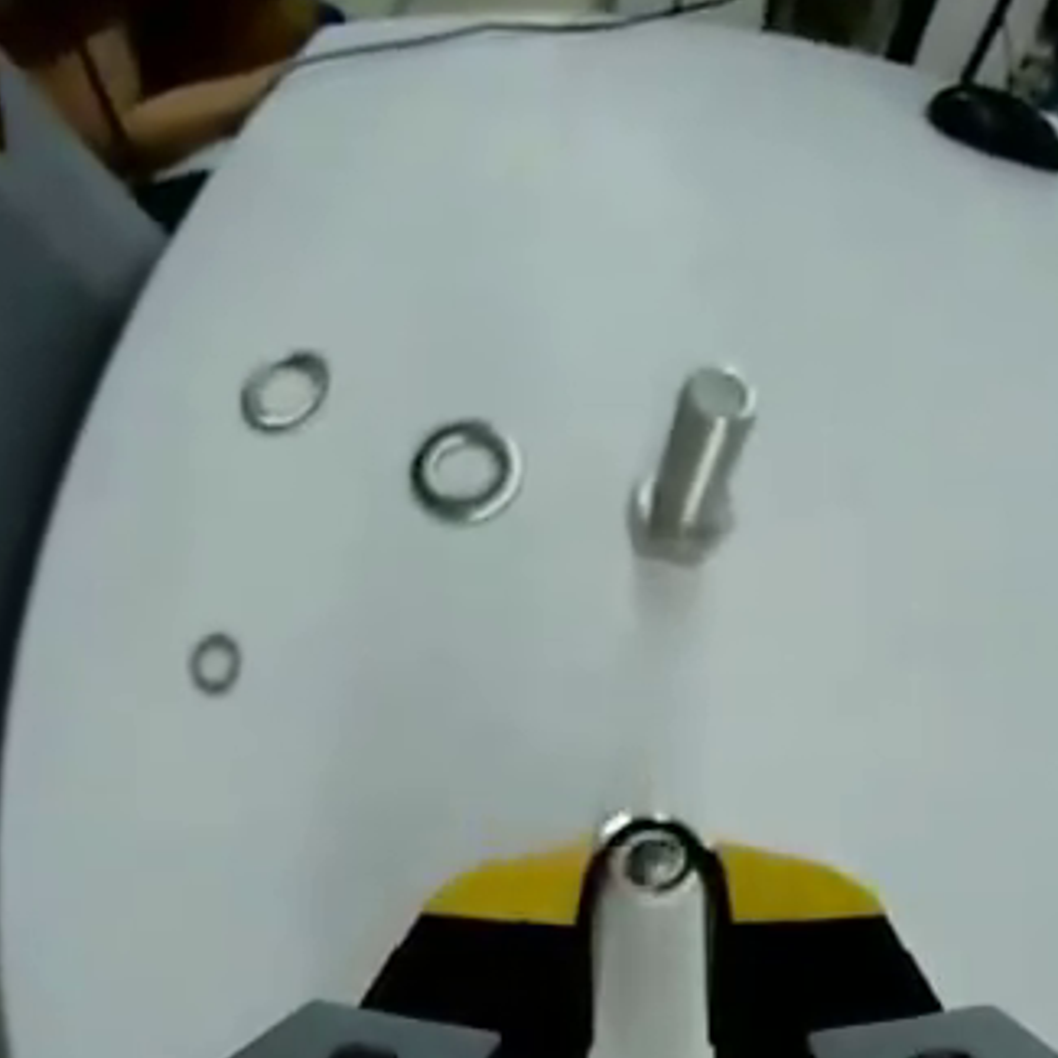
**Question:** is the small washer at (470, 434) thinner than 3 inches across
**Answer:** yep

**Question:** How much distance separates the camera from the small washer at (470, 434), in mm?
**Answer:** 225 millimeters

